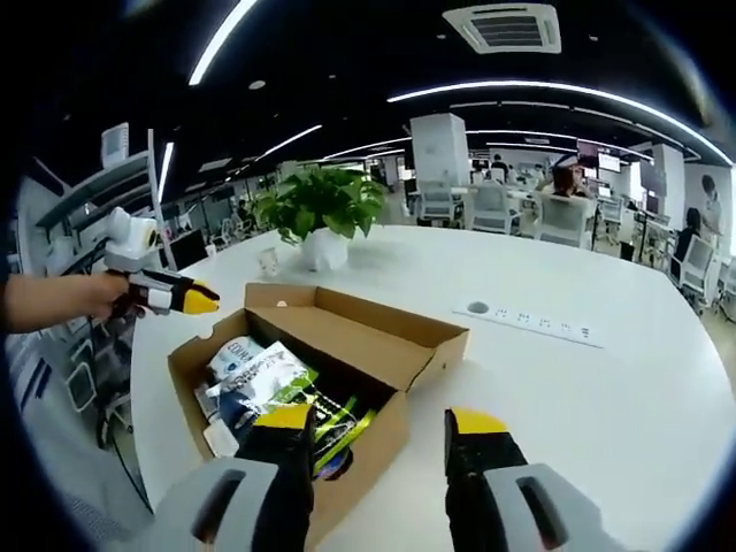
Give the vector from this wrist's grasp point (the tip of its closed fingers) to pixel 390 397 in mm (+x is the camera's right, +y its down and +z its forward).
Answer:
(-2, 26, 56)

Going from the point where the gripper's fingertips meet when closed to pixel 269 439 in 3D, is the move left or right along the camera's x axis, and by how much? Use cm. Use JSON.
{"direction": "left", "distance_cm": 5.2}

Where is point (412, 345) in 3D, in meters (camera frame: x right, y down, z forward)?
(0.045, 0.067, 0.321)

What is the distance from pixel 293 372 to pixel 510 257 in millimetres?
649

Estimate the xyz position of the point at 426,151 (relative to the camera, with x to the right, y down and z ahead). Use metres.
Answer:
(1.085, -3.350, 4.820)

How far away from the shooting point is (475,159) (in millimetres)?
5400

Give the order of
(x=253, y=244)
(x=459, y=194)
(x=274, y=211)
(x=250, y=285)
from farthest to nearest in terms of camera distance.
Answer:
(x=459, y=194) > (x=253, y=244) > (x=274, y=211) > (x=250, y=285)

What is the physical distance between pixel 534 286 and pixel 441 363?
0.389 m

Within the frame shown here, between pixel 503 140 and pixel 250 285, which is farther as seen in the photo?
pixel 503 140

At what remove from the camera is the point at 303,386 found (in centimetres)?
22.4

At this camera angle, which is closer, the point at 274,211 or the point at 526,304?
the point at 526,304

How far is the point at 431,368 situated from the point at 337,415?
9.4 centimetres

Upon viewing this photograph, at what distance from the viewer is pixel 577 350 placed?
274 mm

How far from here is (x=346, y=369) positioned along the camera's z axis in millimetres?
213

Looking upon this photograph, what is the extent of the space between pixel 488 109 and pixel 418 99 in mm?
1791

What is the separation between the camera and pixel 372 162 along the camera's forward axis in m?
5.531

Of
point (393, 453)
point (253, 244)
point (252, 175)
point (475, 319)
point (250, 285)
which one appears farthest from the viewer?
point (252, 175)

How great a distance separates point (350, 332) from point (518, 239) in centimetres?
77.4

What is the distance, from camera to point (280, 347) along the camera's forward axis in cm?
27.1

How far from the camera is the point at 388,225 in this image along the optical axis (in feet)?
3.805

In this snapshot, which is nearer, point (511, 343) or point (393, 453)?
point (393, 453)

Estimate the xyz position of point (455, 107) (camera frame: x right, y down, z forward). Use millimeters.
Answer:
(1696, -4169, 3963)

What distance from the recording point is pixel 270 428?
8.0 centimetres

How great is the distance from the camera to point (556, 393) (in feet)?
0.734

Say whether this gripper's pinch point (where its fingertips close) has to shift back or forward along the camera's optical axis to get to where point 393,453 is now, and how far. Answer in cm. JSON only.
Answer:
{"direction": "forward", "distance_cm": 6.0}

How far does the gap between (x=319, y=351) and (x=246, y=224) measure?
5757 mm

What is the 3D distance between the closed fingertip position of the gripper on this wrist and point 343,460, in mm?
66
